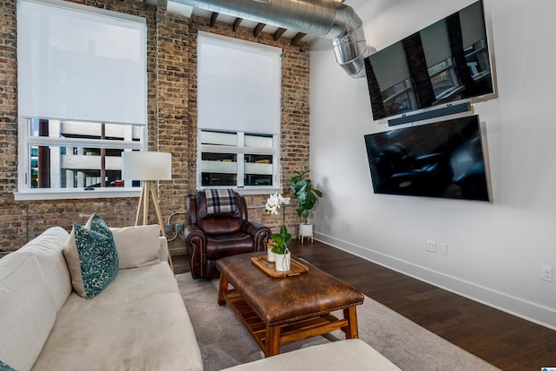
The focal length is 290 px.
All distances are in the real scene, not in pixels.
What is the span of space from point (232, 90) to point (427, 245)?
3.67 m

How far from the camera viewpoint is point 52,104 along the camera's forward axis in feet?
12.2

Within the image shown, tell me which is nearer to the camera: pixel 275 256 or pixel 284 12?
pixel 275 256

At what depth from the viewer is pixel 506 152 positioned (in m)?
2.55

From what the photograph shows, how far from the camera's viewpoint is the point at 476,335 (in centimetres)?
218

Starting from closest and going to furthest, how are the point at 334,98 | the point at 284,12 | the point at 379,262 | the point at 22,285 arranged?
the point at 22,285 < the point at 284,12 < the point at 379,262 < the point at 334,98

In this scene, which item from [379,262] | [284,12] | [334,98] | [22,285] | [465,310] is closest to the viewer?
[22,285]

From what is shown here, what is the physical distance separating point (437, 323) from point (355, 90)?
3.17 m

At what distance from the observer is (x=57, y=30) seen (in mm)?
3733

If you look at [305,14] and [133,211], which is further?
[133,211]

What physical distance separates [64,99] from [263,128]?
113 inches

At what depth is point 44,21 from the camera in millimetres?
3684

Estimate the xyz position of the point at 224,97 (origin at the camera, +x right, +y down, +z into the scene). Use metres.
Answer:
(-0.88, -1.45, 4.71)

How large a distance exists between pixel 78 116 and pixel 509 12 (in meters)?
4.91

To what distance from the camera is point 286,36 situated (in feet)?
16.7

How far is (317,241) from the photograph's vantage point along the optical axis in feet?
16.8

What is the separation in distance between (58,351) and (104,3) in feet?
14.7

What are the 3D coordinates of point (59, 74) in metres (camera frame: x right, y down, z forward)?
(-2.84, -1.44, 3.73)

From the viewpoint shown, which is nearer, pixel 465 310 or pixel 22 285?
pixel 22 285

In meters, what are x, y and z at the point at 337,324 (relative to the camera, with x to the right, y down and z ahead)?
(0.39, 0.92, 1.90)

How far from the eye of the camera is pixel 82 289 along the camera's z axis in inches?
70.4

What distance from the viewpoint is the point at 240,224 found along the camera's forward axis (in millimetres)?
3808

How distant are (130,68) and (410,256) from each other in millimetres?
4559
